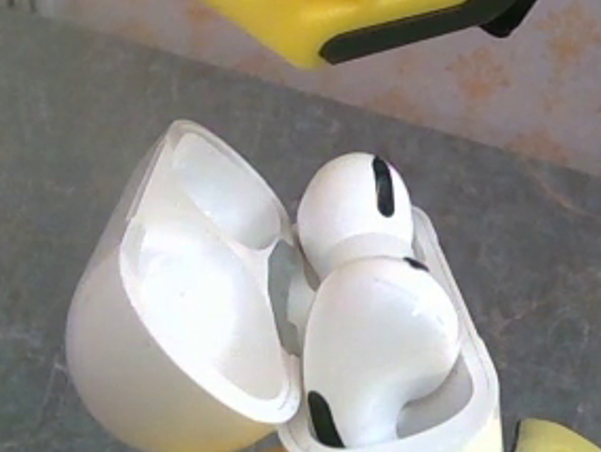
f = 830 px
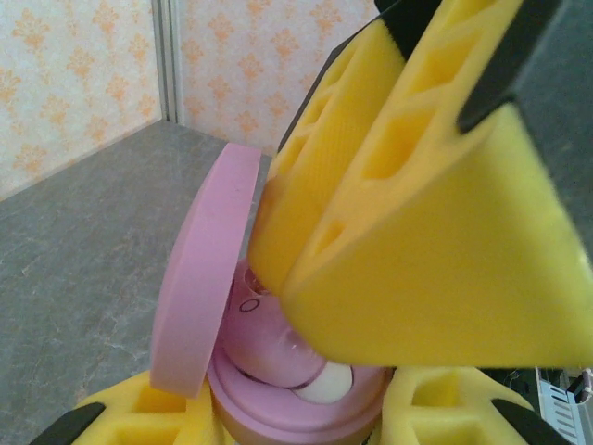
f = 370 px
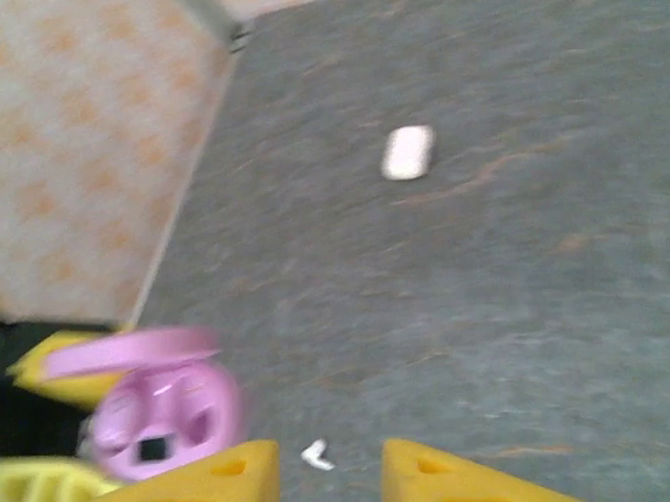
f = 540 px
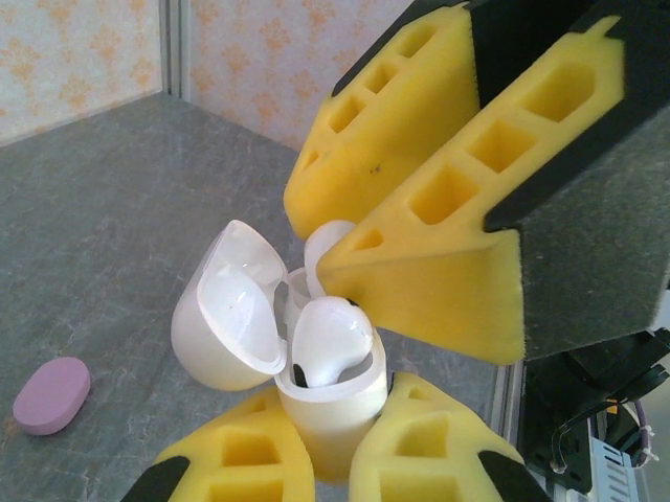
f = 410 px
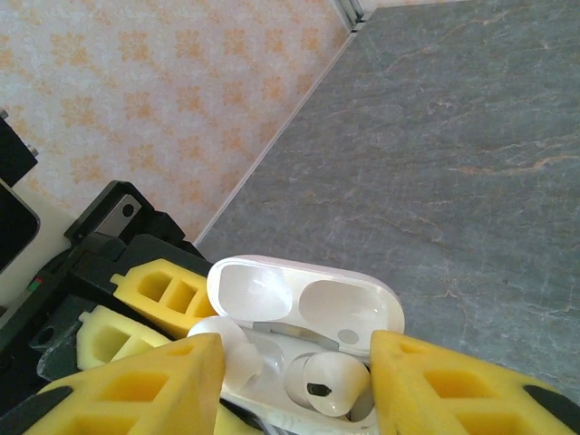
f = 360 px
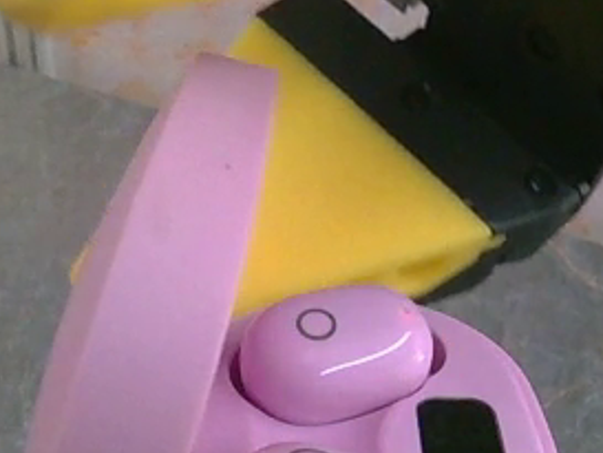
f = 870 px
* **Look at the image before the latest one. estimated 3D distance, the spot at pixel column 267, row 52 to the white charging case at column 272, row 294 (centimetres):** 73
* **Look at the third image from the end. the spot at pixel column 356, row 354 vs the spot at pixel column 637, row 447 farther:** spot at pixel column 637, row 447
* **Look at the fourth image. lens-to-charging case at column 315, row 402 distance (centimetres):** 7
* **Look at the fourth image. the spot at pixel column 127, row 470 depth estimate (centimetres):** 31
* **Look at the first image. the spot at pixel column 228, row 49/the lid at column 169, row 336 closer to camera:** lid at column 169, row 336
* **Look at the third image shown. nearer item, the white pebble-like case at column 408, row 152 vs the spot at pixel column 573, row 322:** spot at pixel column 573, row 322
